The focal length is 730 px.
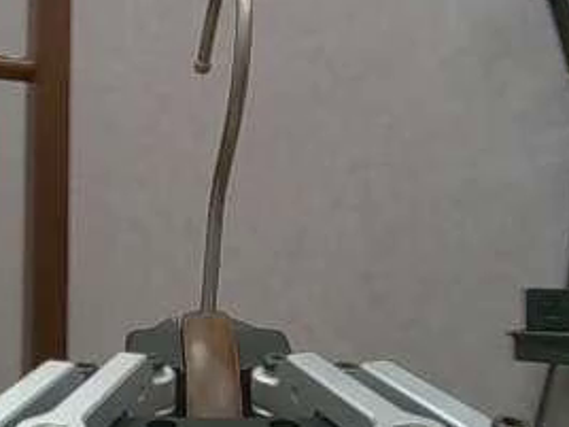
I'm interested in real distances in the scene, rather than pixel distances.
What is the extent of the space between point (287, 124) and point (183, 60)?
0.286 metres

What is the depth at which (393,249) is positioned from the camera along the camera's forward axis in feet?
4.000

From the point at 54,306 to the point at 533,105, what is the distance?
0.780m

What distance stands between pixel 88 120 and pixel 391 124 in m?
0.780

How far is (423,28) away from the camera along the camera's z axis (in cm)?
119.2

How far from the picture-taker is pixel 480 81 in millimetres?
1139

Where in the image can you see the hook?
(228, 130)

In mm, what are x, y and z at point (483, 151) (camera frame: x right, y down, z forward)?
(288, -96, 1137)

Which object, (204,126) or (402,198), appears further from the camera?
(204,126)

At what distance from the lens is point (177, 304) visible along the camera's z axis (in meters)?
1.492

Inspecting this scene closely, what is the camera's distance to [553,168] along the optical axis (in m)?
1.083

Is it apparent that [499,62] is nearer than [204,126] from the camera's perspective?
Yes

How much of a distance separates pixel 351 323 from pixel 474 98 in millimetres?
410

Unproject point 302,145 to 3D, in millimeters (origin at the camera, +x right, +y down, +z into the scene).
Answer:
(30, -124, 1321)

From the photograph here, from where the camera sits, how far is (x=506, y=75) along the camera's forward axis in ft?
3.673

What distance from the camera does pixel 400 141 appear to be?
1213 mm

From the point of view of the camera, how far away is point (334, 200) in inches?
50.49
